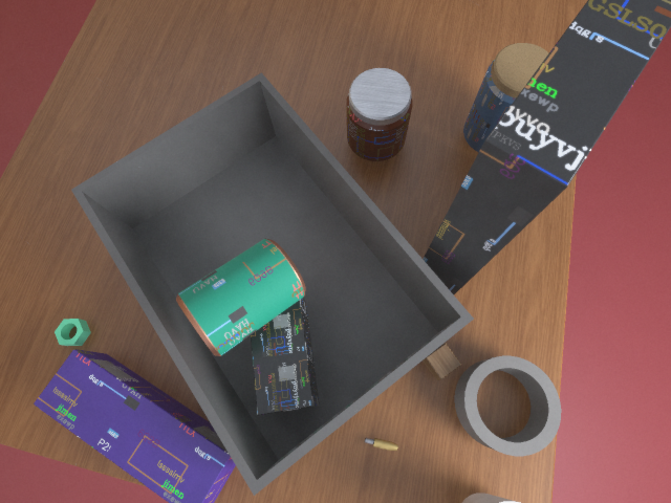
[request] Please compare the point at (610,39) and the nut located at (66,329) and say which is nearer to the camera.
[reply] the point at (610,39)
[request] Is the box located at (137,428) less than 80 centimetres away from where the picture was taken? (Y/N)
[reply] Y
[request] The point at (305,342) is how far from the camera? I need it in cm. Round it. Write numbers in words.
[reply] forty-six centimetres
